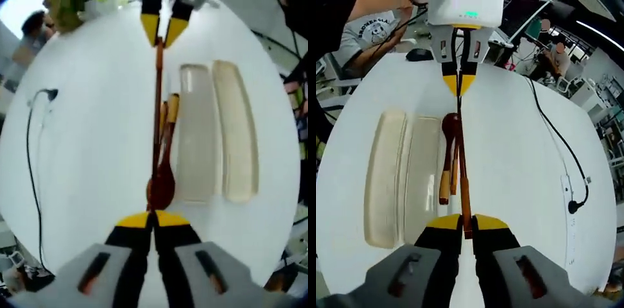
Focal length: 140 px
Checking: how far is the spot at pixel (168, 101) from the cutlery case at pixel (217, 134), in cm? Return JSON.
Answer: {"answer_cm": 9.3}
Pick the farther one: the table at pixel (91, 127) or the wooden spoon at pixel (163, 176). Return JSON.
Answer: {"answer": "table"}
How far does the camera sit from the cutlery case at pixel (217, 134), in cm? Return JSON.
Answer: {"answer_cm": 18.7}
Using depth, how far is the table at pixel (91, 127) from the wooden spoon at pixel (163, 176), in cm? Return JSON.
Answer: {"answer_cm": 15.7}
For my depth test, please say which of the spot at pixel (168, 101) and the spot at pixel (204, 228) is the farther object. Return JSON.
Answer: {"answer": "spot at pixel (168, 101)"}
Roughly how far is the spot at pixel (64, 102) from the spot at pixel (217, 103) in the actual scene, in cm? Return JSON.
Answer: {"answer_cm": 33.3}
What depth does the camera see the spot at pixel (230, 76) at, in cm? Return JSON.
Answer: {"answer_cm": 19.7}
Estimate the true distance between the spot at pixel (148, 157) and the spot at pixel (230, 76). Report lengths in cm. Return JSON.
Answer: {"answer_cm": 22.0}
